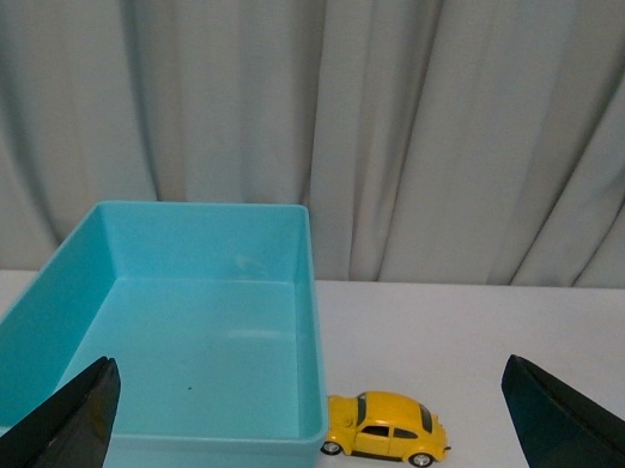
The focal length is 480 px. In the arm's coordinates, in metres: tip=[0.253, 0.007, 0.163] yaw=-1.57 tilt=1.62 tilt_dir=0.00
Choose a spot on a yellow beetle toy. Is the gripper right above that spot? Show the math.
Yellow beetle toy: at (381, 426)
Spot straight below the gripper: below the image
Gap right in the image: about 0.088 m
Gap up in the image: about 0.179 m
Image right, in the arm's axes = (cos(yaw), sin(yaw)) = (cos(-1.57), sin(-1.57)) = (0.001, -1.000)
Image up, in the arm's axes = (-sin(yaw), cos(yaw)) = (1.000, 0.001)
Move = gap right * image right + gap up * image up = 0.088 * (0.001, -1.000) + 0.179 * (1.000, 0.001) = (0.179, -0.088) m
Target = tip + move = (0.253, 0.007) + (0.179, -0.088) = (0.432, -0.081) m
Length of the move = sqrt(0.179^2 + (-0.088)^2) = 0.199 m
Lined up (within 0.02 m)? 0.199 >= 0.02, so no
